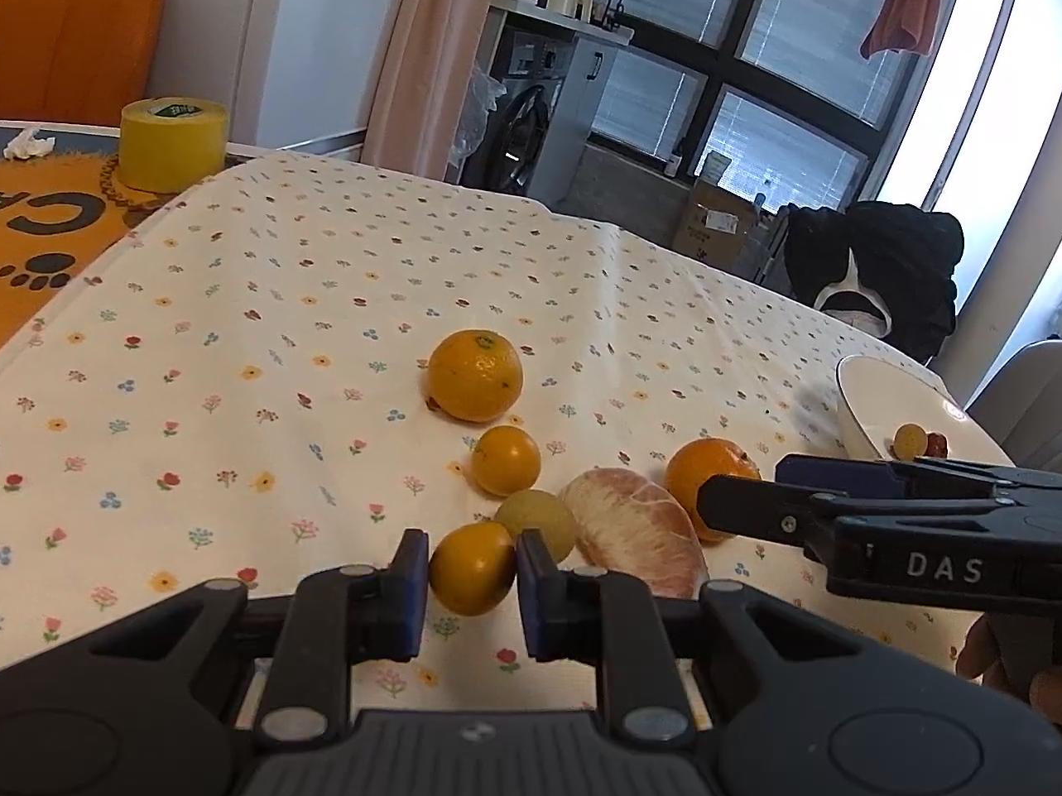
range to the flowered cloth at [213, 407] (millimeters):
215
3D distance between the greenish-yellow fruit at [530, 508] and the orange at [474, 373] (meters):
0.07
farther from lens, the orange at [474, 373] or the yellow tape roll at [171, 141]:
yellow tape roll
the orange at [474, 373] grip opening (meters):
0.04
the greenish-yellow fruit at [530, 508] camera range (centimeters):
19
